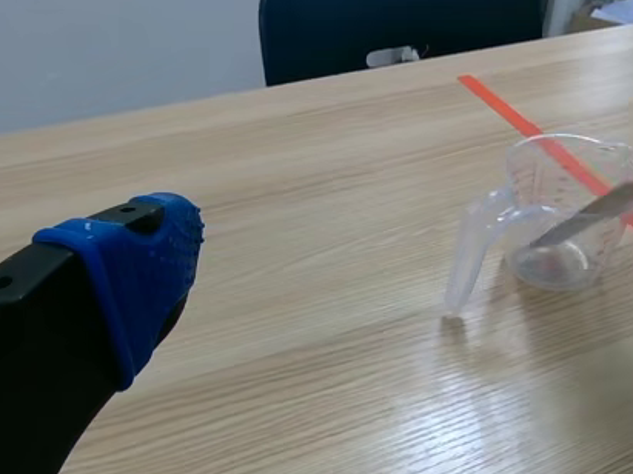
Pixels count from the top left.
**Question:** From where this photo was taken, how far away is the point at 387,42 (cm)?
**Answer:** 91.5 centimeters.

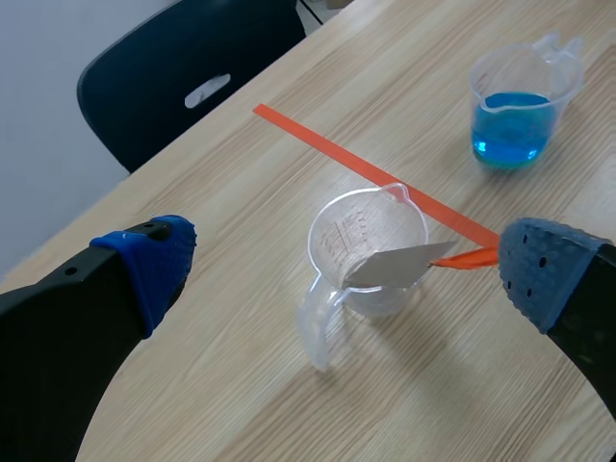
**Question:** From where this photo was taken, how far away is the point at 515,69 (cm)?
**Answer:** 38.9 centimeters.

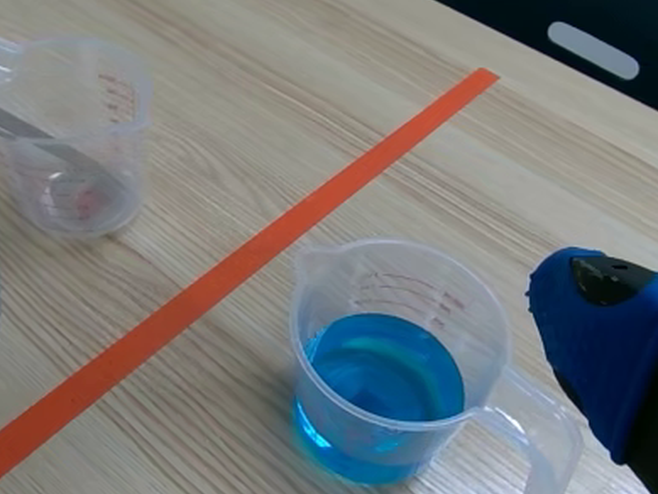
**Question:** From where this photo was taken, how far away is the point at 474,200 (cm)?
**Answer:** 46.0 centimeters.

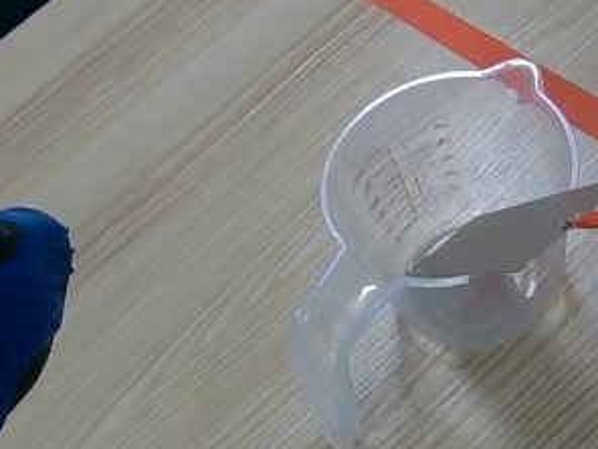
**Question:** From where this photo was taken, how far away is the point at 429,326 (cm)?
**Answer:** 32.4 centimeters.

